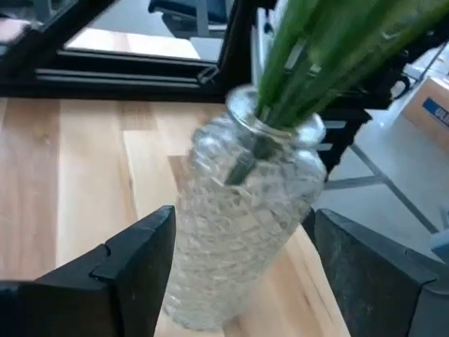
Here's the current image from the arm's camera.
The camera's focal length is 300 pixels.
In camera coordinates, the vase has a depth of 0.12 m.
